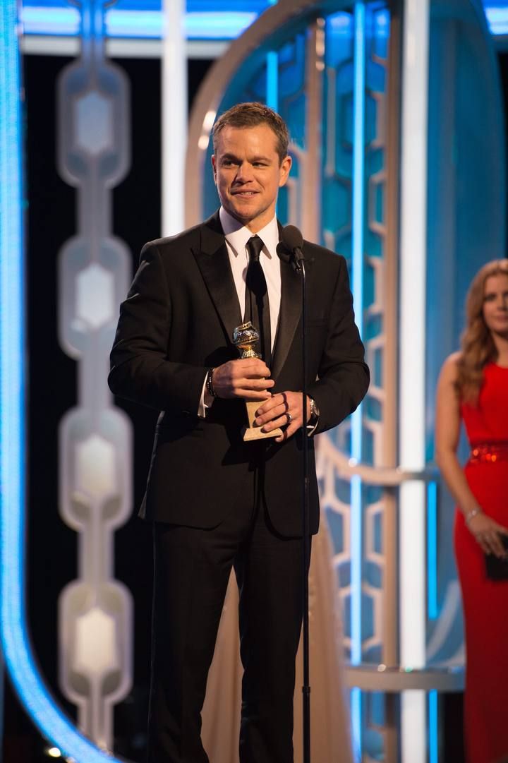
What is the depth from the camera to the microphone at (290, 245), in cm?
1105.0
